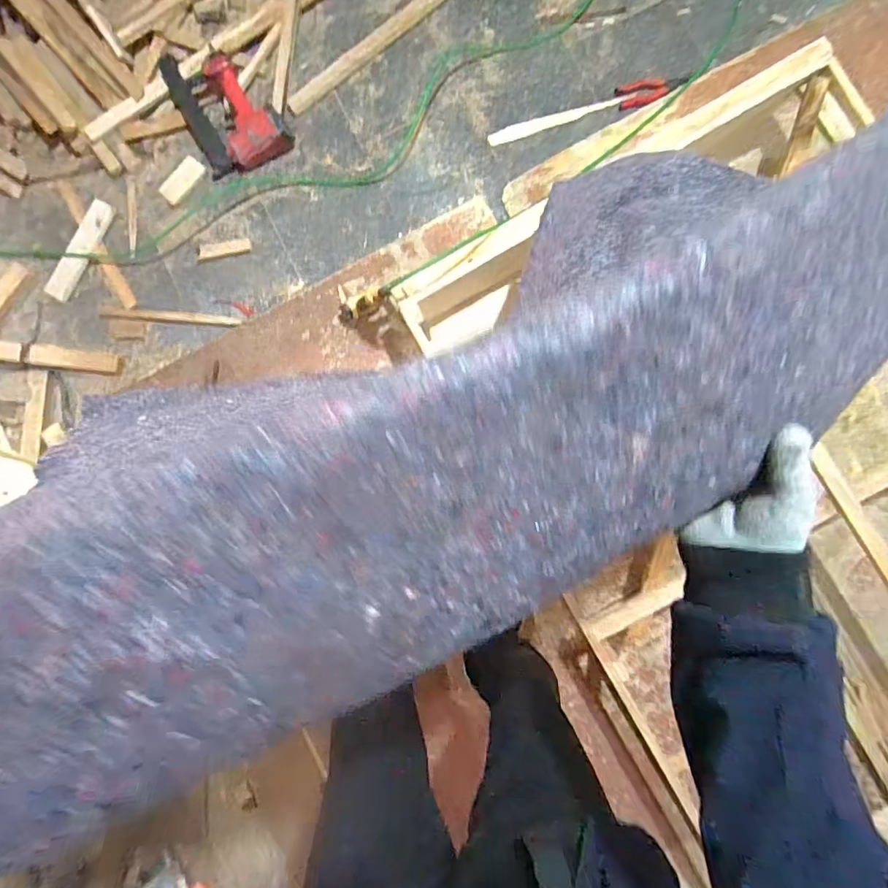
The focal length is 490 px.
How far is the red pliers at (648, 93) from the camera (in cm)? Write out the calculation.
Opposite edges: (614, 96), (692, 74)
True size across the view ≈ 22.3 cm
Size in pixels = √((692 - 614)² + (96 - 74)²) = 81 px
Distance from the camera = focal length × true size / size in pixels = 490 × 22.3 / 81 = 134.9 cm
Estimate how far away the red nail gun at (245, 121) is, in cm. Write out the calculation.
Opposite edges: (167, 53), (232, 172)
True size across the view ≈ 36.3 cm
Size in pixels = √((232 - 167)² + (172 - 53)²) = 136 px
Distance from the camera = focal length × true size / size in pixels = 490 × 36.3 / 136 = 130.8 cm
